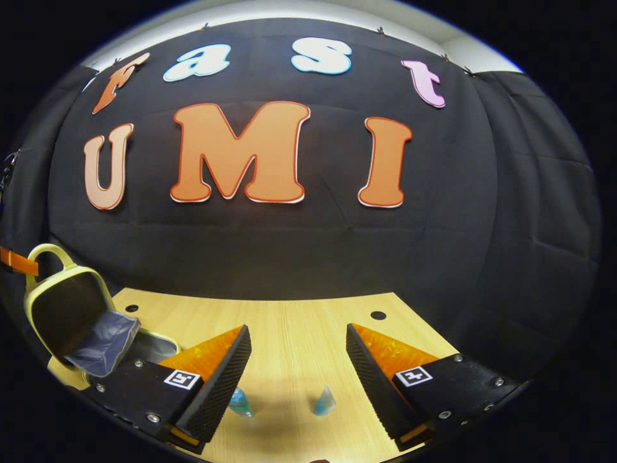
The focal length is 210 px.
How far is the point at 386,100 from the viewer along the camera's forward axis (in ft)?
1.60

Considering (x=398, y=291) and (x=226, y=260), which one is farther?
(x=398, y=291)

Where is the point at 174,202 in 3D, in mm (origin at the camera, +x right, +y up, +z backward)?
(-359, 91, -473)

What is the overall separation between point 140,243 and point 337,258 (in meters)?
0.62

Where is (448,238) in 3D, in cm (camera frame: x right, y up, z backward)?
(54.6, -2.4, -67.4)

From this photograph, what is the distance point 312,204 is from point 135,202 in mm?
520

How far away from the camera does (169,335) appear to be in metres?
0.40

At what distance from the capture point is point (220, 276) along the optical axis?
579mm

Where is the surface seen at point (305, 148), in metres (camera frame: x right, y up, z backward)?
(-0.004, 0.240, -0.492)

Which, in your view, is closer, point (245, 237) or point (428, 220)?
point (245, 237)

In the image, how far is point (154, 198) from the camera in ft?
1.49

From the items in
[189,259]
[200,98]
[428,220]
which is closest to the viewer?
[200,98]

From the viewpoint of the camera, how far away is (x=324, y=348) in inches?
17.47

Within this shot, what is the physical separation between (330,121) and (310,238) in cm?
37.1

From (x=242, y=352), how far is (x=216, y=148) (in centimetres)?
50.0

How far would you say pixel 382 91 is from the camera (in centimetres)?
47.6

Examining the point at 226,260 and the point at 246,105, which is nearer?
the point at 246,105

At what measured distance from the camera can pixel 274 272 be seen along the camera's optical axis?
1.973ft

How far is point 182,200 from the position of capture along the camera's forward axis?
0.47 metres

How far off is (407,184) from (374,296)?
0.46 m

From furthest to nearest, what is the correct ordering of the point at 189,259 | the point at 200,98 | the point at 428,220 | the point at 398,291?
the point at 398,291, the point at 428,220, the point at 189,259, the point at 200,98

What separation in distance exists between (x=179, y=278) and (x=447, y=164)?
40.11 inches

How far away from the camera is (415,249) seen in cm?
66.6
